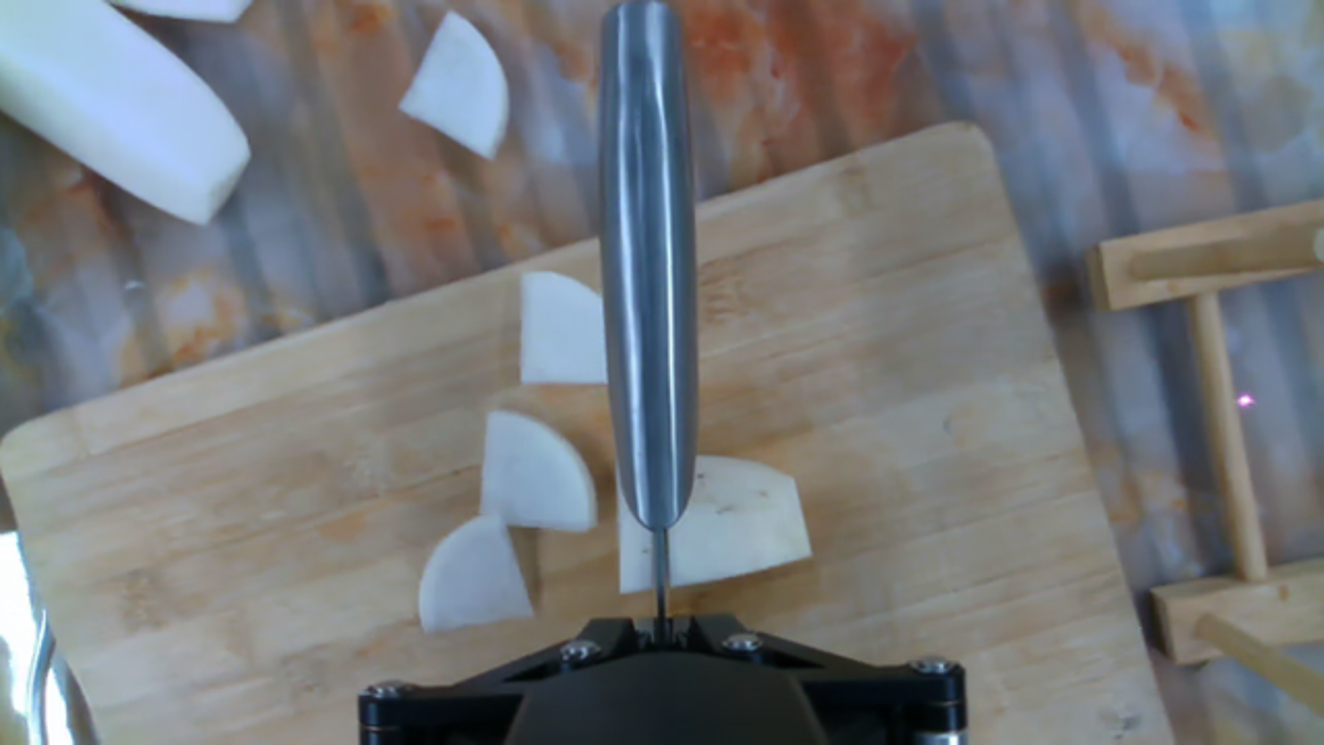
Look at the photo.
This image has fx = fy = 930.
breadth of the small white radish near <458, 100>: 3.2 centimeters.
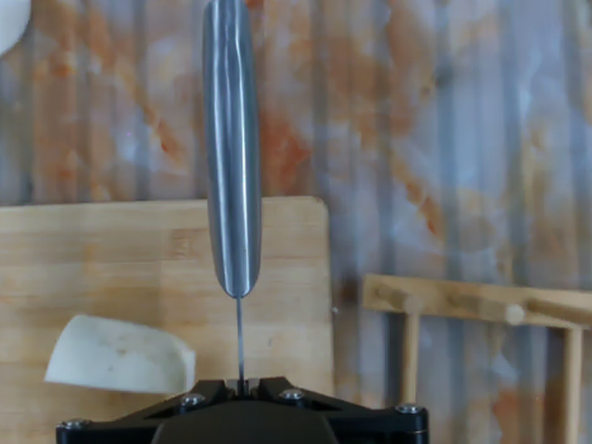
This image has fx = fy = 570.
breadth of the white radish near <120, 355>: 4.1 centimeters.
